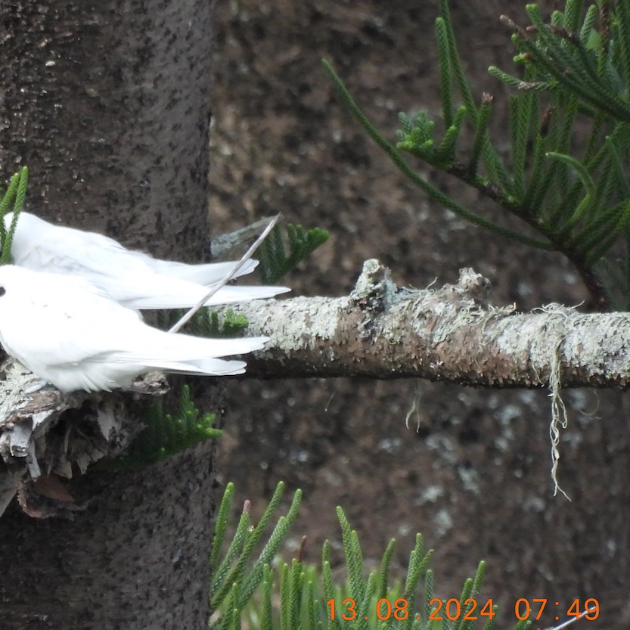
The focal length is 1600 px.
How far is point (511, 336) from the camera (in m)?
1.369
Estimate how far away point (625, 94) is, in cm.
165.5
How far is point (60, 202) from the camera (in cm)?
157.2
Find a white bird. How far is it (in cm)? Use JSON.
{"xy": [88, 333], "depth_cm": 141.8}
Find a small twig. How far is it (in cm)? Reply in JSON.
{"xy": [227, 276], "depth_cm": 145.4}
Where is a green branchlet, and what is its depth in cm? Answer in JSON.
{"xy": [167, 432], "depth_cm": 141.7}
